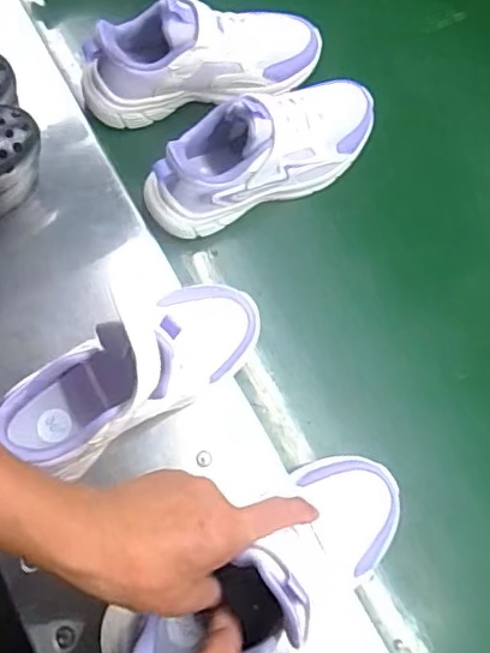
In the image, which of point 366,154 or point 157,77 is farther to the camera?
point 366,154

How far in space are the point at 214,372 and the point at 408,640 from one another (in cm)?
27.0

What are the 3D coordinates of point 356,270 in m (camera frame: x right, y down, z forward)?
(0.108, -0.058, 0.670)

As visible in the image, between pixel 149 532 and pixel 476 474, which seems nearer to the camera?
pixel 149 532

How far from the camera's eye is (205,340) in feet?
1.806

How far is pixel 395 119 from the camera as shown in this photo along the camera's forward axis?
27.70 inches

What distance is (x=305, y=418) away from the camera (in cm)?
63.4

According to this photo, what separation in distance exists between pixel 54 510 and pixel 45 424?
0.172m

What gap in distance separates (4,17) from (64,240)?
0.881 feet

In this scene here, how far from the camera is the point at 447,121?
2.340 feet

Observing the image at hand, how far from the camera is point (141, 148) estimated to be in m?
0.687

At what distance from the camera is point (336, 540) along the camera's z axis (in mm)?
531

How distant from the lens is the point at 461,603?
62.4cm

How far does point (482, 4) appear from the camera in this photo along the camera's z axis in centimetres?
74.6

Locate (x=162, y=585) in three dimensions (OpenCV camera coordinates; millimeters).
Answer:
(-49, 147, 407)

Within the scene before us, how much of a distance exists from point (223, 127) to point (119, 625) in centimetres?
43.0

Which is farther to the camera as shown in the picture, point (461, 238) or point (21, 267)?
point (461, 238)

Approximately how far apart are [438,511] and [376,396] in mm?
111

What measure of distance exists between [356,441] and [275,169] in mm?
260

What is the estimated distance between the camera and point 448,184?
2.305ft

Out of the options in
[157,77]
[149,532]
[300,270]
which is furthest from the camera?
[300,270]

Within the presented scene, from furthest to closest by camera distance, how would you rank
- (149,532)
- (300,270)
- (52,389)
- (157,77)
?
(300,270), (157,77), (52,389), (149,532)

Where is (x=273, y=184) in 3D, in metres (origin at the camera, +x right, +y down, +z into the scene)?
(0.025, -0.136, 0.623)
